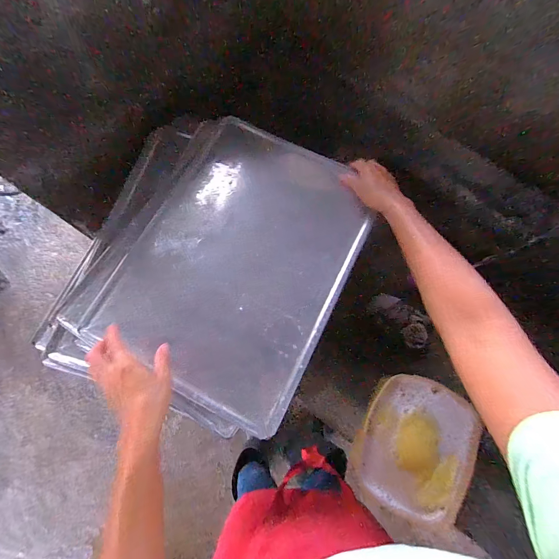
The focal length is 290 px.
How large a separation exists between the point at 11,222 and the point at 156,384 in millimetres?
1551

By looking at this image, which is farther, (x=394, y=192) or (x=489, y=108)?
(x=489, y=108)

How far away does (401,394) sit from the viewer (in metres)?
0.487

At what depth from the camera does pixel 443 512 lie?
43.3 centimetres

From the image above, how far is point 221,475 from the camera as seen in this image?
1.117m

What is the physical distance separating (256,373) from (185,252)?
0.737 ft

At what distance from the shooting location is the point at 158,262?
1.507 ft

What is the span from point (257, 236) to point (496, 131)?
0.528m

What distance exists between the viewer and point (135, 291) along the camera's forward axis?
0.445 meters

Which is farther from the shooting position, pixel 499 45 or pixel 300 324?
pixel 499 45

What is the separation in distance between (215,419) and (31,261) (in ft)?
4.624

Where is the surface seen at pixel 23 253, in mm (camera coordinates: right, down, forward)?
(-1167, -119, 1303)

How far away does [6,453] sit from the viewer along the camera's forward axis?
3.393ft

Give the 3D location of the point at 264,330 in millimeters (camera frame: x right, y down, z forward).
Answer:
(-23, 78, 435)

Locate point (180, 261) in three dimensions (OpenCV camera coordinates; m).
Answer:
(-0.160, -0.030, 0.465)

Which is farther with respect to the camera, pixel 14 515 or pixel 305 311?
pixel 14 515

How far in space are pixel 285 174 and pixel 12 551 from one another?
156.2 cm

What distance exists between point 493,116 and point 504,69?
7.7 cm

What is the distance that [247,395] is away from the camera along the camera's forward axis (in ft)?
1.365

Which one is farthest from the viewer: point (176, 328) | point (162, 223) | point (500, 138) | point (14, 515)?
point (14, 515)

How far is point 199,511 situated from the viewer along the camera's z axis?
3.424 ft

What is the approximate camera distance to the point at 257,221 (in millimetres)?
498

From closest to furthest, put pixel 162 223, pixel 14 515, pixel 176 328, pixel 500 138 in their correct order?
1. pixel 176 328
2. pixel 162 223
3. pixel 500 138
4. pixel 14 515
